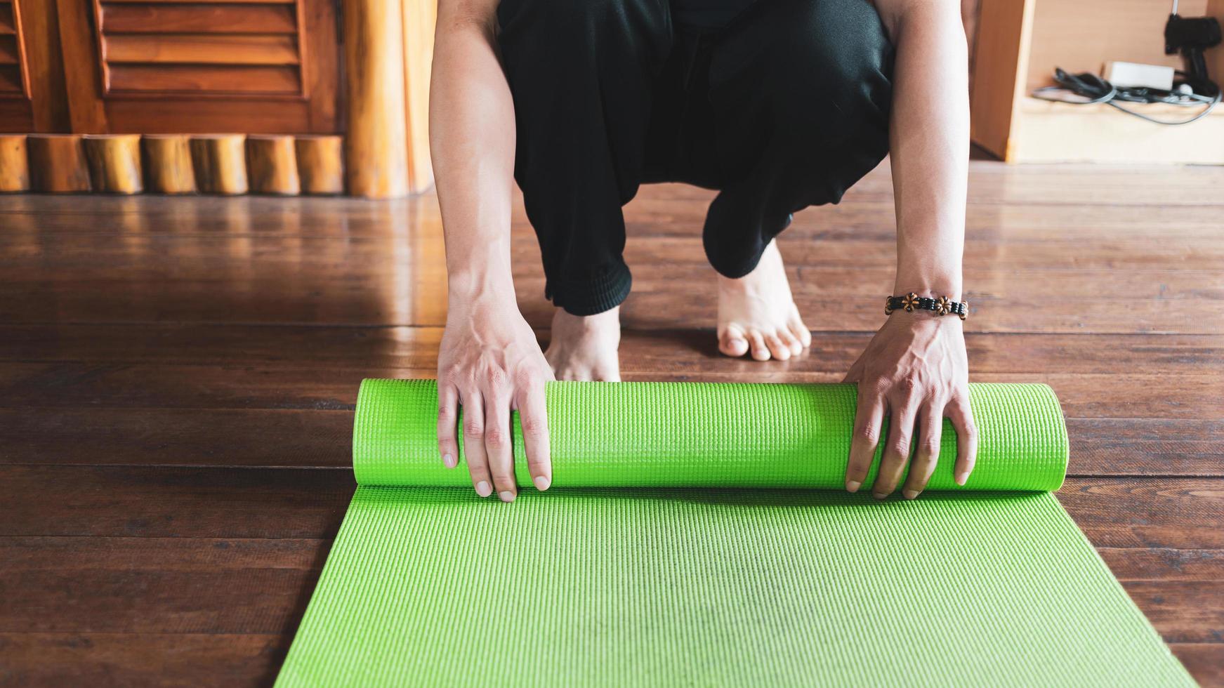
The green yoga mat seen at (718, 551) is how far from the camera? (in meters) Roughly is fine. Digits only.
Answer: 1.13
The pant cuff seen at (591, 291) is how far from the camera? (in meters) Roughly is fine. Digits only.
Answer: 1.40
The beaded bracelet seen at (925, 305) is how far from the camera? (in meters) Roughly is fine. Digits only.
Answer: 1.16
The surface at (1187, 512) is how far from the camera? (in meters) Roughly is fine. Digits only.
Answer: 1.21
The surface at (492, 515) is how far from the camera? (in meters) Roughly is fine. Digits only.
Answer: 1.16
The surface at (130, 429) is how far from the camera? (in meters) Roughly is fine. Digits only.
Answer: 1.32
